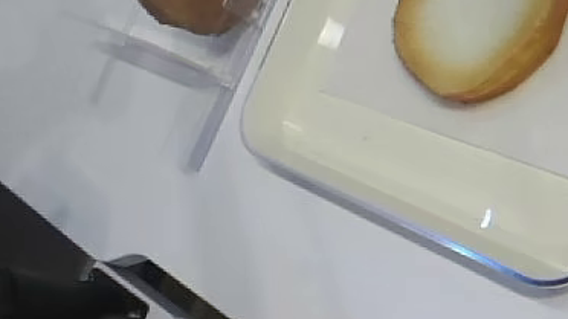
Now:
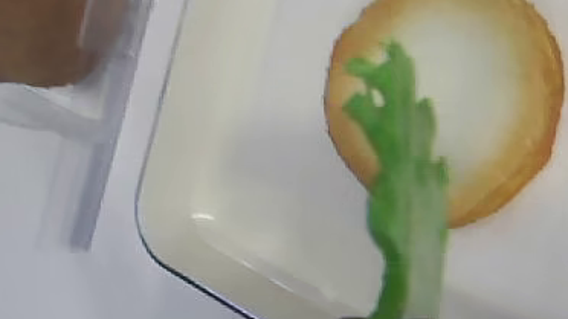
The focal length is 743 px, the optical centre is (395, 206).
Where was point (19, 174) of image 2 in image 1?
[157, 123]
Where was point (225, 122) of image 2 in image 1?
[320, 60]
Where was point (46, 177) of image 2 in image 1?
[178, 121]
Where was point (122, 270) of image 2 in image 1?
[223, 183]
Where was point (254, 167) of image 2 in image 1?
[336, 88]
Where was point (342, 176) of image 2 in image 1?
[402, 84]
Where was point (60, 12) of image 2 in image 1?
out of view
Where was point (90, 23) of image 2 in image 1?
out of view
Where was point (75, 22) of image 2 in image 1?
out of view
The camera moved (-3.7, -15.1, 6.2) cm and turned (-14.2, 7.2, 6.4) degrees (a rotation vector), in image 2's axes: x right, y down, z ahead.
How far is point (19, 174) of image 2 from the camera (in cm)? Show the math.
Match in image 1: (157, 123)
Lens distortion: small
Corrected for the turn = (157, 123) rotated by (14.2, -7.2, -6.4) degrees = (11, -46)
Disparity in y = -46 - 174 = -220 px
Pixels from centre = -46 - 206 = -252 px
Depth = (focal length × move down - pixels from centre × move ahead) / disparity = (743 × (-15.1) - (-252) × 6.2) / (-220) = (-11219.3 - (-1562.4)) / (-220) = -9656.9 / (-220) = 43.9 cm
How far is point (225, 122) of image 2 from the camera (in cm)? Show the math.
Match in image 1: (320, 60)
Lens distortion: small
Corrected for the turn = (320, 60) rotated by (14.2, -7.2, -6.4) degrees = (184, -135)
Disparity in y = -135 - 122 = -257 px
Pixels from centre = -135 - 206 = -341 px
Depth = (focal length × move down - pixels from centre × move ahead) / disparity = (743 × (-15.1) - (-341) × 6.2) / (-257) = (-11219.3 - (-2114.2)) / (-257) = -9105.1 / (-257) = 35.4 cm
